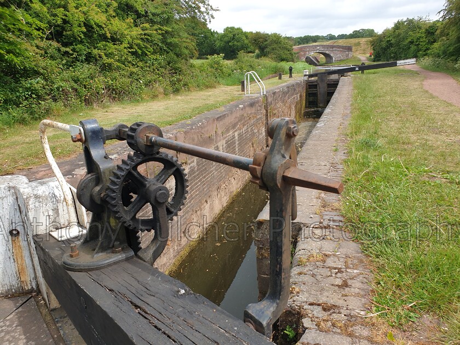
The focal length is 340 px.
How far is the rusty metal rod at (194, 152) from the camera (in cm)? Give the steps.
Endpoints: (148, 139), (251, 164)
Actual span ≈ 36.9 cm
Span in the image = sqrt((251 - 148)^2 + (164 - 139)^2) = 106 px
Distance = focal length * actual span / span in the image = 340 * 36.9 / 106 = 118.4 cm
